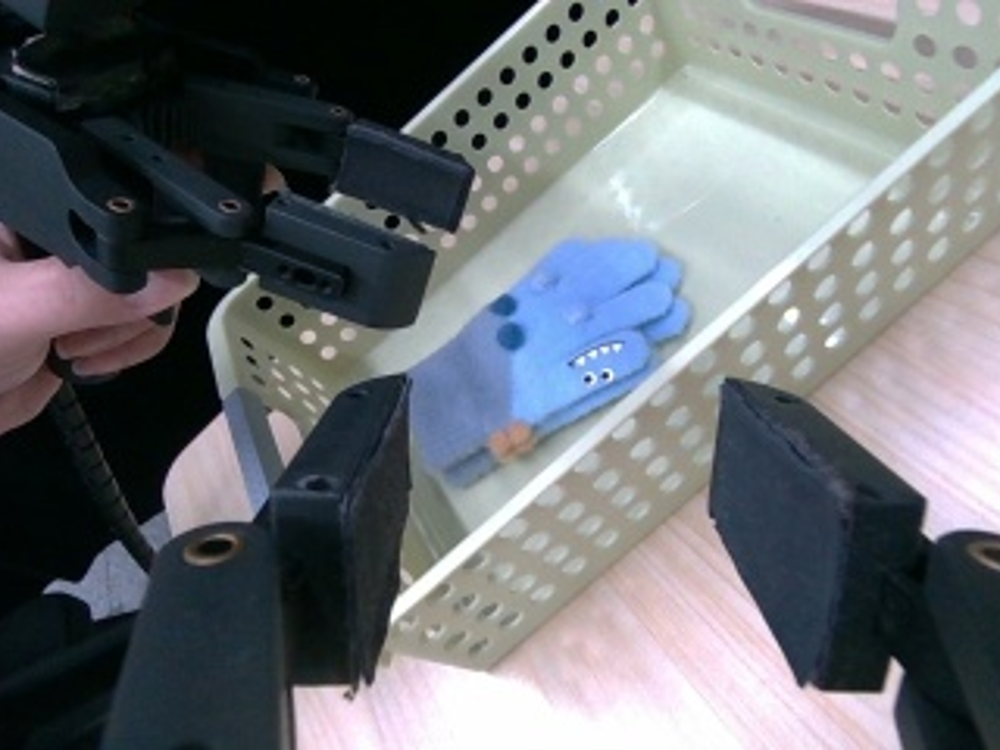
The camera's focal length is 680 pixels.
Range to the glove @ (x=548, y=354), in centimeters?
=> 29.3 cm
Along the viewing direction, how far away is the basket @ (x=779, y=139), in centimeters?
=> 31.6 cm
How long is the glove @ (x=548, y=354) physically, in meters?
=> 0.140 m
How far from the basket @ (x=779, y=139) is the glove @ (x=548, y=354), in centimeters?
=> 15.1 cm
